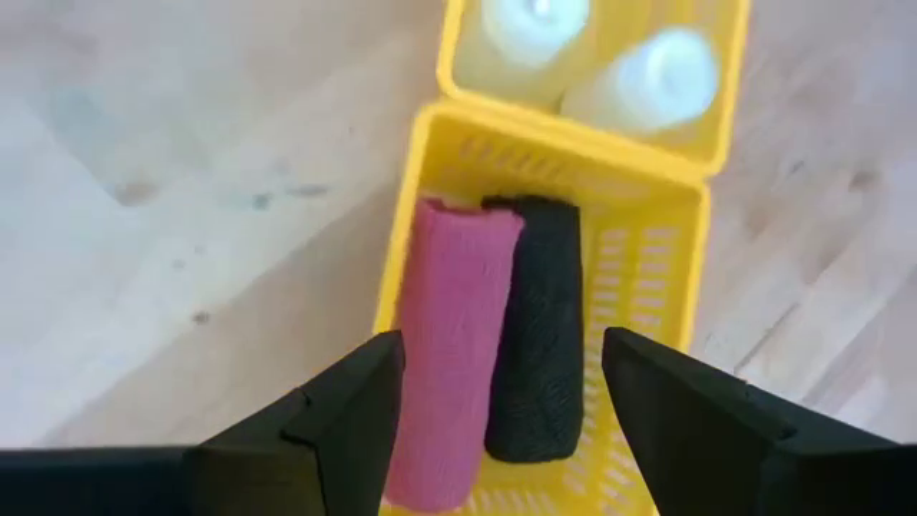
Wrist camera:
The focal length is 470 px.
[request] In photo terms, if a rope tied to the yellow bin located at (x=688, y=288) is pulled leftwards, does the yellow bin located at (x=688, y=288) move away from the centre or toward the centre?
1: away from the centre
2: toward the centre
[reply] 2
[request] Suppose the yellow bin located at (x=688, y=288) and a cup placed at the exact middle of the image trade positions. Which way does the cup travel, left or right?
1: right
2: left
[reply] 1
